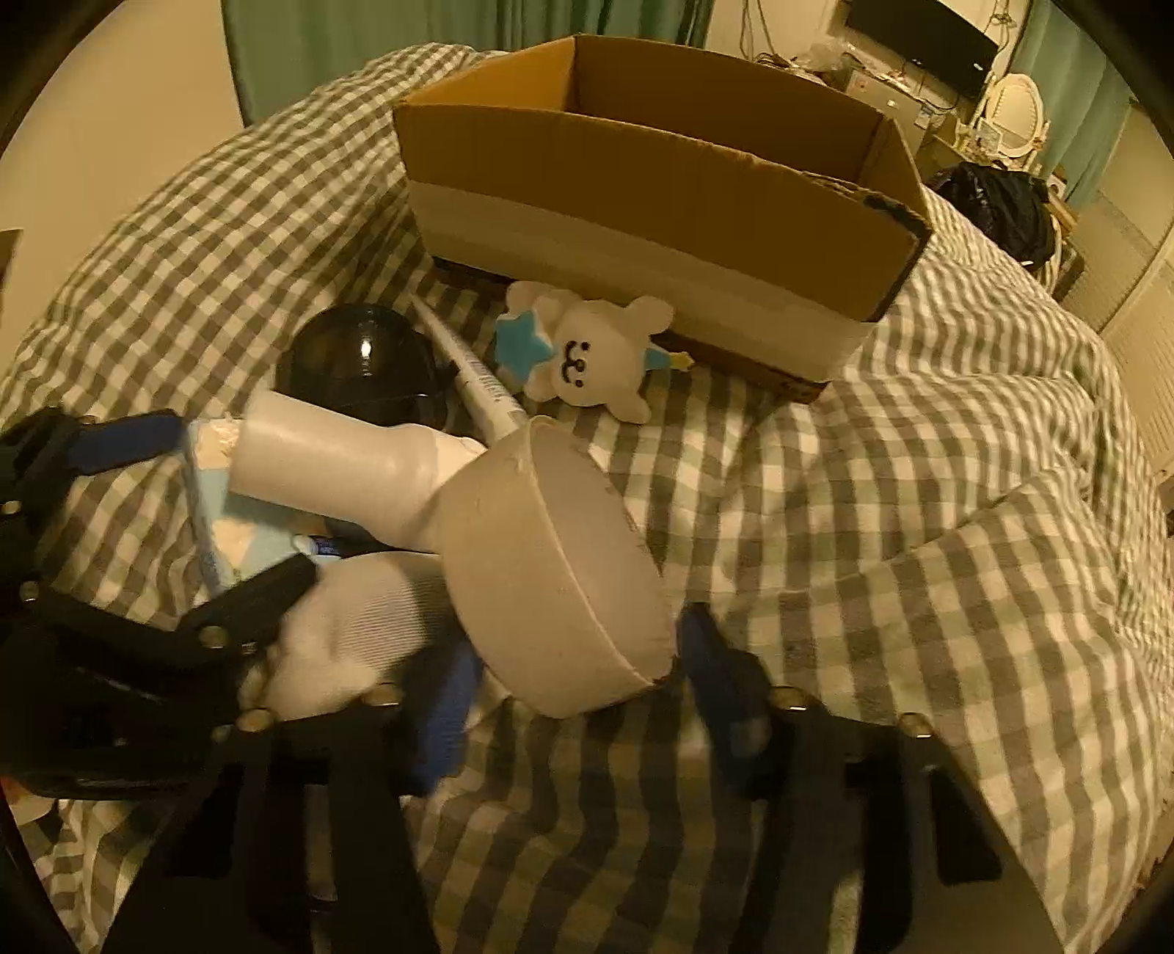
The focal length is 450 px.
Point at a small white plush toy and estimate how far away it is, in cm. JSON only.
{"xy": [572, 349], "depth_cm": 16.4}
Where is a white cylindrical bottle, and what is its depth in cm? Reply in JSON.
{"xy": [299, 455], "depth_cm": 11.4}
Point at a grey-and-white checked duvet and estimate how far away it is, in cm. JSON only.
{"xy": [943, 538], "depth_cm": 10.9}
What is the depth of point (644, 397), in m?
0.192
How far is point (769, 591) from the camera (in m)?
0.146
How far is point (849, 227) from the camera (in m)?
0.107
